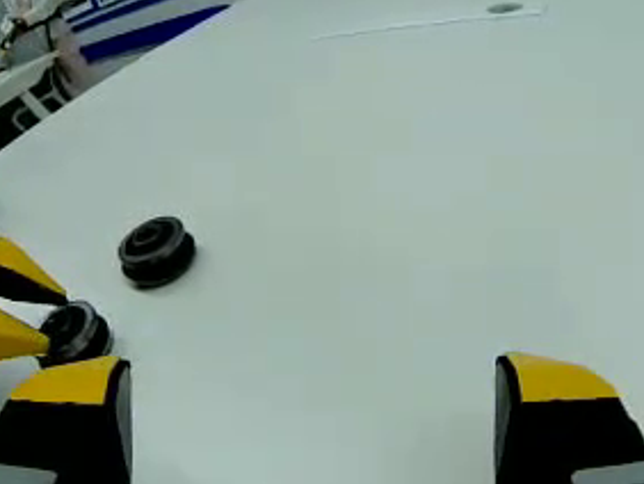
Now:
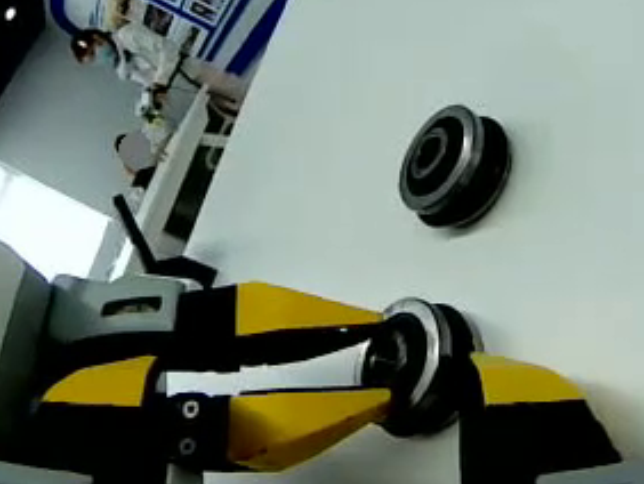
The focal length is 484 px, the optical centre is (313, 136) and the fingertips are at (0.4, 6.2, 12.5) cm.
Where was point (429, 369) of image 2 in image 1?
[76, 338]
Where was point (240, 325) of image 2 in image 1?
out of view
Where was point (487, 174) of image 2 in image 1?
[168, 267]
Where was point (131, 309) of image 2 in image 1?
out of view
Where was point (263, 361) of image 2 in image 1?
out of view
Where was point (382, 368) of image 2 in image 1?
[53, 326]
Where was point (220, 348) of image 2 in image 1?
out of view
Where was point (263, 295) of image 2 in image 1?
[8, 248]
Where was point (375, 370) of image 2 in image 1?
[49, 326]
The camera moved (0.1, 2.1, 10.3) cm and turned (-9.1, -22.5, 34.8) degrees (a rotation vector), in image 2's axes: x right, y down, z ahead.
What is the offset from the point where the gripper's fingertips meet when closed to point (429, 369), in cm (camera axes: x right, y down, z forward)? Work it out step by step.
Match in image 1: (76, 338)
Lens distortion: too large to triangulate
Depth by eye ≈ 11.8 cm
Right of the camera ≈ 3.2 cm
Down from the camera ≈ 6.3 cm
From the fingertips = (right, down, depth) - fingertips = (3.2, 6.3, 11.8) - (0.4, 6.2, 12.5) = (2.8, 0.1, -0.7) cm
Between the fingers? maybe
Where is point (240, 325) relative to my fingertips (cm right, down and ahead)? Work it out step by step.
Match in image 1: out of view, so can't triangulate
Depth by eye ≈ 14.3 cm
Right of the camera ≈ -2.3 cm
Down from the camera ≈ 6.0 cm
From the fingertips = (right, down, depth) - fingertips = (-2.3, 6.0, 14.3) - (0.4, 6.2, 12.5) = (-2.7, -0.2, 1.8) cm
Between the fingers? no
